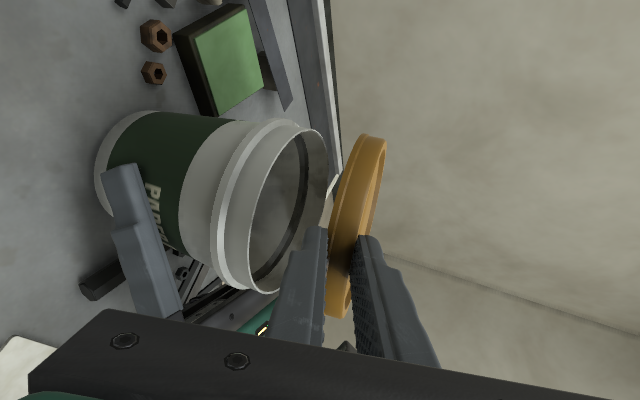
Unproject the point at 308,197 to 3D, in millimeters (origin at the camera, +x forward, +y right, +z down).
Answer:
(296, -10, -2)

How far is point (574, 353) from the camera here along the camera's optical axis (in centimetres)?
244.3

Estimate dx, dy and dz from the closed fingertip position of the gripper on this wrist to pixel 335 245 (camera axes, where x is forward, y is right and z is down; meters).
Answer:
(-0.006, -0.002, -0.004)

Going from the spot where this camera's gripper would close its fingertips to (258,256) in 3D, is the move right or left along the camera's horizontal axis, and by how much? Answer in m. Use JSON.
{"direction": "left", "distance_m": 0.059}

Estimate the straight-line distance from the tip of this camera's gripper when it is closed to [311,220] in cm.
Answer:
11.3

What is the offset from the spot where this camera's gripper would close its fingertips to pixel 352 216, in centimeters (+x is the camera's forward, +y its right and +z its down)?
(-0.7, 0.7, -1.9)

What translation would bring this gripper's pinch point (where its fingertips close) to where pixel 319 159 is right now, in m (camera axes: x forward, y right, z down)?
(0.091, -0.010, -0.059)

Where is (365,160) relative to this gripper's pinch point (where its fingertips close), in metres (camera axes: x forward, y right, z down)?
(0.006, 0.015, -0.049)

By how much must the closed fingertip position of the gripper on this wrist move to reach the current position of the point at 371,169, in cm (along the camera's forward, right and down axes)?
(0.2, 1.7, -4.3)

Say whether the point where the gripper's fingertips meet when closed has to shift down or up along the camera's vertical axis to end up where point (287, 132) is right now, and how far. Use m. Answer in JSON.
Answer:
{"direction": "up", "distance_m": 0.068}

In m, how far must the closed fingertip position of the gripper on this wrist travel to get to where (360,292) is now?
0.047

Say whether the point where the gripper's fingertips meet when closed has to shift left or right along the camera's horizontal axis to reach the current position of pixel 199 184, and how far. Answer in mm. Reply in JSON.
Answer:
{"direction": "left", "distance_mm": 79}

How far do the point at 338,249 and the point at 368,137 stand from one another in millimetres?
76

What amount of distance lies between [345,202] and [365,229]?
0.108 m

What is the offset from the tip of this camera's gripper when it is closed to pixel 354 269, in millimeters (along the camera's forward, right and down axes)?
(-14, 7, 6)

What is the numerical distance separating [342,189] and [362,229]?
0.224ft

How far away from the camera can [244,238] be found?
189 mm

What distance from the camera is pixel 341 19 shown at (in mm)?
1749

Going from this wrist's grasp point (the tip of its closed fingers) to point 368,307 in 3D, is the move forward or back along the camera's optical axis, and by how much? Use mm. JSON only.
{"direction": "back", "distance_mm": 67}

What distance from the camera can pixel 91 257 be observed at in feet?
0.861
